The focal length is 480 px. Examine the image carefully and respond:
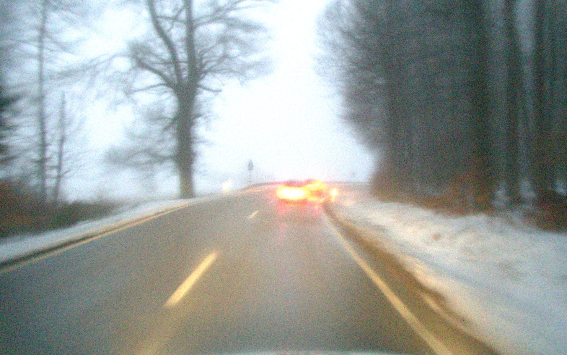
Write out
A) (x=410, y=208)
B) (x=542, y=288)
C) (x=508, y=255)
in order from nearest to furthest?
(x=542, y=288) < (x=508, y=255) < (x=410, y=208)

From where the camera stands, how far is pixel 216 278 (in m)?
7.36

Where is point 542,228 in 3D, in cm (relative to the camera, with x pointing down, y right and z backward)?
(131, 651, -1219)

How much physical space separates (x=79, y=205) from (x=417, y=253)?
55.4 feet

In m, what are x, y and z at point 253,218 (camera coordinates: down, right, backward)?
(1.60, -1.33, -18.47)

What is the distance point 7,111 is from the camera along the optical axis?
45.9 feet

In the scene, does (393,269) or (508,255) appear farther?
(508,255)

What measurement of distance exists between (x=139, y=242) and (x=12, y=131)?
6.62 meters

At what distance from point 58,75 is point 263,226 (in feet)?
29.6

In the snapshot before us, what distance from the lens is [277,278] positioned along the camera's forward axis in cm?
745

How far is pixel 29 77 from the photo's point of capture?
14.4 metres

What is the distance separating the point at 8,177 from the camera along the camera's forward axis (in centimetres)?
1473

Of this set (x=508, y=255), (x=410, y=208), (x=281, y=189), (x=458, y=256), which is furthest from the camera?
(x=281, y=189)

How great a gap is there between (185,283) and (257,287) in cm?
106

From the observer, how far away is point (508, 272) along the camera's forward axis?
938 cm

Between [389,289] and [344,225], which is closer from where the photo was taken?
[389,289]

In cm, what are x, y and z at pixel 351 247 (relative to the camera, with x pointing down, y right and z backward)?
(163, 151, -1128)

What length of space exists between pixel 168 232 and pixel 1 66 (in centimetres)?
714

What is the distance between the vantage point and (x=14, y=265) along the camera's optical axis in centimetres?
782

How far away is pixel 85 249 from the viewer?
9.74 meters

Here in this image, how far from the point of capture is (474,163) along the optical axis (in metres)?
17.9

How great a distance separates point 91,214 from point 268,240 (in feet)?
47.4

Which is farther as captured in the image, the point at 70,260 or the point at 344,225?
the point at 344,225
